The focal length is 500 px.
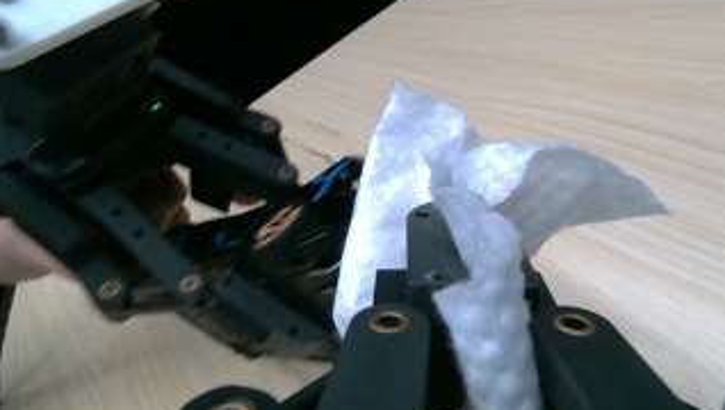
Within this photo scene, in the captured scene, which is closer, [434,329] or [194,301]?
[434,329]

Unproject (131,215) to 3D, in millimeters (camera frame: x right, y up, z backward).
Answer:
(-74, -3, -165)

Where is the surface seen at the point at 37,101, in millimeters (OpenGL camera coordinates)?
(-90, 29, -145)

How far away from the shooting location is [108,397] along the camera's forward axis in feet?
0.95

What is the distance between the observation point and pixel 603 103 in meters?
0.29

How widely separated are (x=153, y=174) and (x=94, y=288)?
0.06m

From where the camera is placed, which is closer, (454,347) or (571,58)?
(454,347)

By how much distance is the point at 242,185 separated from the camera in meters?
0.19

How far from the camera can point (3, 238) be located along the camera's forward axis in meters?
0.19

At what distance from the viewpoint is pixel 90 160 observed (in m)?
0.17

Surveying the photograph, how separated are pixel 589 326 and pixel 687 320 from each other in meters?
0.15

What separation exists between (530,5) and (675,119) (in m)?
0.22

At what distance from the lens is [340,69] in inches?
19.41

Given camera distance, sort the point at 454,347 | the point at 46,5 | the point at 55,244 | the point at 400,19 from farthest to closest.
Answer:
1. the point at 400,19
2. the point at 55,244
3. the point at 46,5
4. the point at 454,347

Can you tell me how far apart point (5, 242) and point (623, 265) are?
0.802 feet

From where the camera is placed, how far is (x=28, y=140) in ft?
0.52

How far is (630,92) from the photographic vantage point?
0.934 feet

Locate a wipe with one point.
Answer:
[468, 194]
